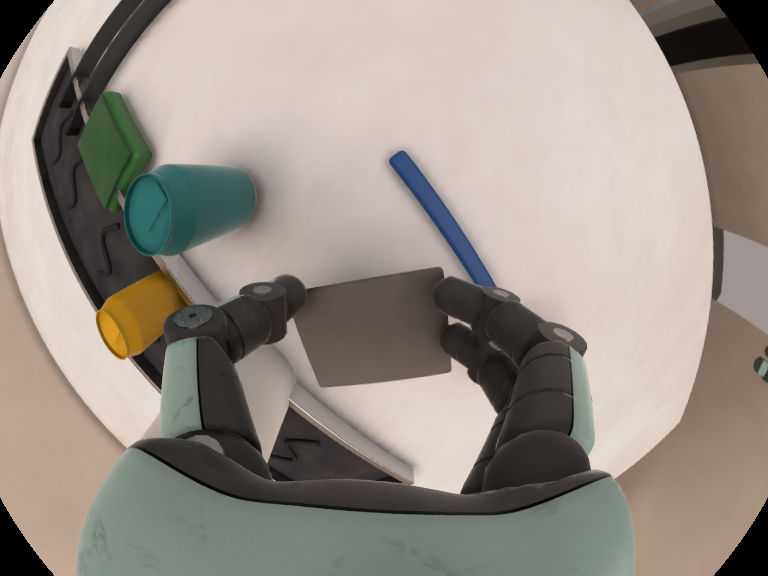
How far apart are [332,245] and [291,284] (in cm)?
7.2

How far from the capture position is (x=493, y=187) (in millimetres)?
184

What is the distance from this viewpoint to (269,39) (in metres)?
0.135

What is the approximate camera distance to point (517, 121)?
0.533 ft

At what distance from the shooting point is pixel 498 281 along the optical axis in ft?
0.696

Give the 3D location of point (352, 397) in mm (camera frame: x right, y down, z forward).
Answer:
(-33, 115, 260)

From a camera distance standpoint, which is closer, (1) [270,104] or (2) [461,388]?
(1) [270,104]

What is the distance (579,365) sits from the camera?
0.216ft

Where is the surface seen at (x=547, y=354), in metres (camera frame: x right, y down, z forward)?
(0.053, 0.022, 0.072)

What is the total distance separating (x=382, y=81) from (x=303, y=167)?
90 millimetres

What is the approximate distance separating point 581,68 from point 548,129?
9.1 cm

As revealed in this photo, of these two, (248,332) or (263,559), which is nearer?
(263,559)

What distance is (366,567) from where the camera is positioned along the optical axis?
0.59 inches

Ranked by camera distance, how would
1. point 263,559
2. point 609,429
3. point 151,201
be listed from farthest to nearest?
point 609,429 > point 151,201 > point 263,559

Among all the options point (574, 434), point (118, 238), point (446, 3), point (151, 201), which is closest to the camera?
point (574, 434)

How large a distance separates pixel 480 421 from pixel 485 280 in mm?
187

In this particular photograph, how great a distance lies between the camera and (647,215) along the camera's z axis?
7.14 inches

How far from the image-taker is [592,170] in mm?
172

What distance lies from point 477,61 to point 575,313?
25.4 centimetres

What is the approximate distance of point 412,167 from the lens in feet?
0.567

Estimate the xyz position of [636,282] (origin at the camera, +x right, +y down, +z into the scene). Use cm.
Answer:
(29.9, -0.7, 21.1)

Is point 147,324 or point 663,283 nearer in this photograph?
point 147,324

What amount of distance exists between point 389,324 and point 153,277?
21.2cm
